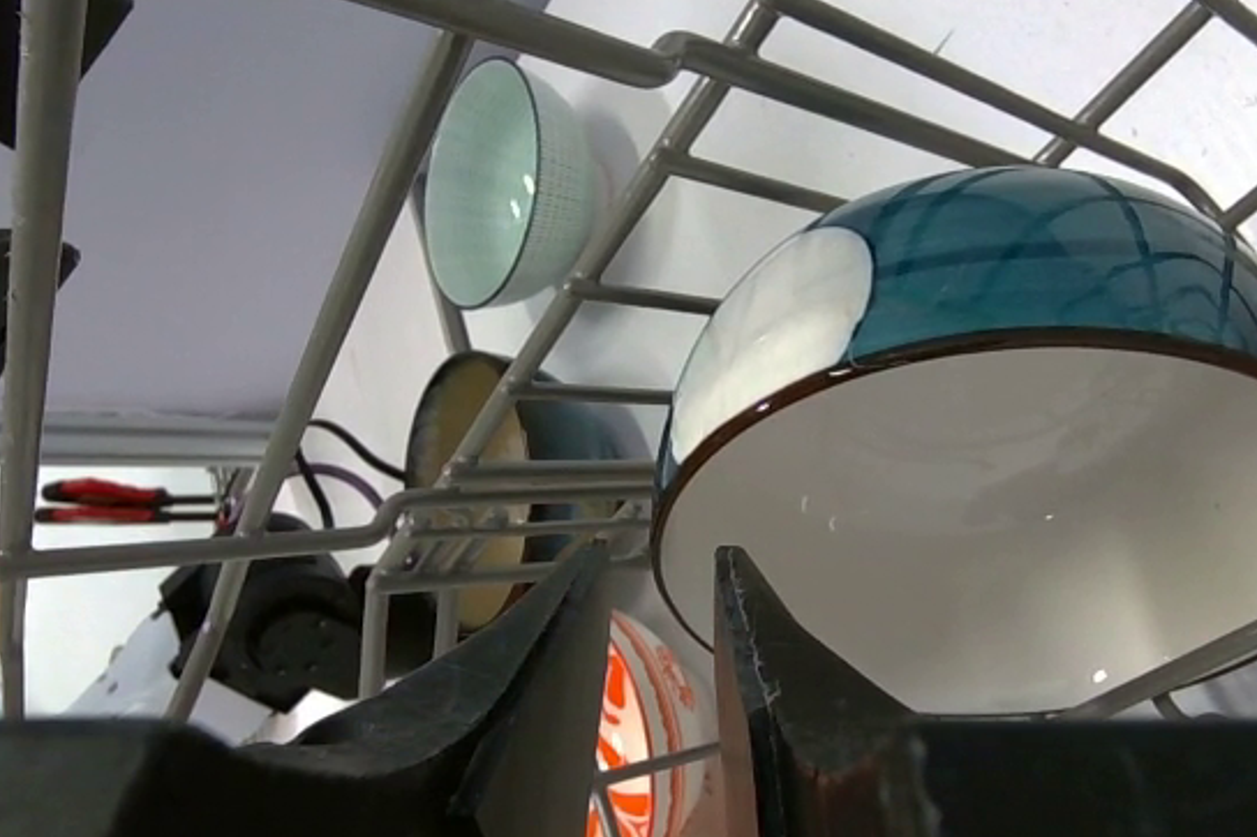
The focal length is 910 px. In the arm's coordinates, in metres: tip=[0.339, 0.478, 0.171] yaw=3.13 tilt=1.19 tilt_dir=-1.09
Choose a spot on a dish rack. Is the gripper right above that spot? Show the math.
Dish rack: pixel (428, 558)
Spot straight below the gripper: (686, 562)
Error right in the picture ≈ -0.105 m
Error up in the picture ≈ -0.001 m
Picture right, in the arm's axes = (cos(yaw), sin(yaw)) = (cos(3.13), sin(3.13)) = (-1.000, 0.012)
Picture up, in the arm's axes = (-sin(yaw), cos(yaw)) = (-0.012, -1.000)
Move = error right × picture right + error up × picture up = -0.105 × (-1.000, 0.012) + (-0.001) × (-0.012, -1.000) = (0.105, 0.000) m
Goal = tip + move = (0.339, 0.478) + (0.105, 0.000) = (0.444, 0.478) m
Length of the move = √(0.105² + 0.000²) = 0.105 m
Lined up (within 0.02 m)? 0.105 ≥ 0.02, so no
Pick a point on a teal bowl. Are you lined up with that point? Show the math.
Teal bowl: pixel (504, 165)
Spot straight below the gripper: (686, 562)
Error right in the picture ≈ -0.269 m
Error up in the picture ≈ 0.183 m
Picture right, in the arm's axes = (cos(yaw), sin(yaw)) = (cos(3.13), sin(3.13)) = (-1.000, 0.012)
Picture up, in the arm's axes = (-sin(yaw), cos(yaw)) = (-0.012, -1.000)
Move = error right × picture right + error up × picture up = -0.269 × (-1.000, 0.012) + 0.183 × (-0.012, -1.000) = (0.267, -0.186) m
Goal = tip + move = (0.339, 0.478) + (0.267, -0.186) = (0.606, 0.292) m
Length of the move = √(0.267² + (-0.186)²) = 0.325 m
Lined up (within 0.02 m)? 0.325 ≥ 0.02, so no
